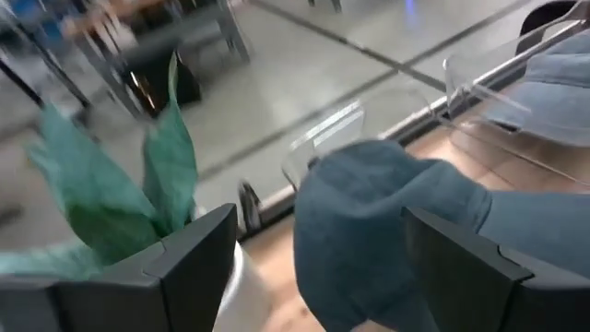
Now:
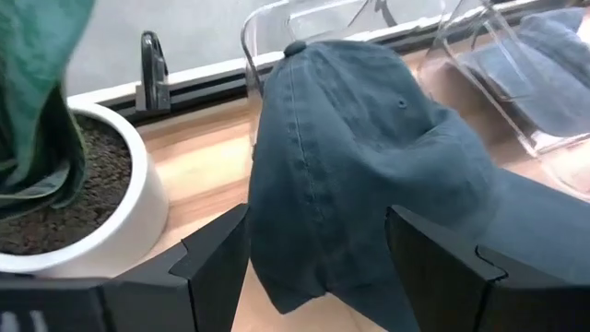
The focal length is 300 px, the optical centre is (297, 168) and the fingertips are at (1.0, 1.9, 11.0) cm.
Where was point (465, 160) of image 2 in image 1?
[431, 192]
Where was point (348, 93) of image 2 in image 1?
[351, 176]
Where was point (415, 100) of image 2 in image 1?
[405, 164]
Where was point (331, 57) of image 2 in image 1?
[338, 158]
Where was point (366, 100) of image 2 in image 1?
[369, 177]
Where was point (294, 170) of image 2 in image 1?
[308, 231]
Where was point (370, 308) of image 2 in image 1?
[397, 322]
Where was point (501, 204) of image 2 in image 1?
[489, 215]
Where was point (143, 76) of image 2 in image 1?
[242, 209]
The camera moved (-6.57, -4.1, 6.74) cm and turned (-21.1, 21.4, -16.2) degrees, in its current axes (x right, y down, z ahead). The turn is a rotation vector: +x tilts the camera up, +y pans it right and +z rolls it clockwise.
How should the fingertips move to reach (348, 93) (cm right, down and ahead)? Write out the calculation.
Match in image 1: (351, 176)
Lens distortion: small
Corrected for the turn = (351, 176) rotated by (21.1, -21.4, 16.2) degrees = (250, 61)
Shift in x = 250 - 348 = -98 px
Pixels from centre = 250 - 297 = -47 px
Depth = (focal length * move right - pixels from centre * move ahead) / shift = (300 * (-6.57) - (-47) * 6.74) / (-98) = (-1971 - (-316.78)) / (-98) = -1654.22 / (-98) = 16.9 cm
Right of the camera = (x - centre x) * depth / focal length = (348 - 297) * 16.9 / 300 = 2.9 cm
Down from the camera = (y - centre y) * depth / focal length = (93 - 168) * 16.9 / 300 = -4.2 cm
Offset = (right, down, depth) - fingertips = (2.9, -4.2, 16.9) - (1.0, 1.9, 11.0) = (1.9, -6.1, 5.9) cm
Would the fingertips close on that exact spot? no
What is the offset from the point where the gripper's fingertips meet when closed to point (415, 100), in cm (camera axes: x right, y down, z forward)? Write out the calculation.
Match in image 1: (405, 164)
Lens distortion: small
Corrected for the turn = (405, 164) rotated by (21.1, -21.4, 16.2) degrees = (304, 67)
Shift in x = 304 - 415 = -111 px
Pixels from centre = 304 - 297 = 7 px
Depth = (focal length * move right - pixels from centre * move ahead) / shift = (300 * (-6.57) - 7 * 6.74) / (-111) = (-1971 - 47.18) / (-111) = -2018.18 / (-111) = 18.2 cm
Right of the camera = (x - centre x) * depth / focal length = (415 - 297) * 18.2 / 300 = 7.2 cm
Down from the camera = (y - centre y) * depth / focal length = (100 - 168) * 18.2 / 300 = -4.1 cm
Offset = (right, down, depth) - fingertips = (7.2, -4.1, 18.2) - (1.0, 1.9, 11.0) = (6.2, -6.0, 7.2) cm
Would the fingertips close on that exact spot? no
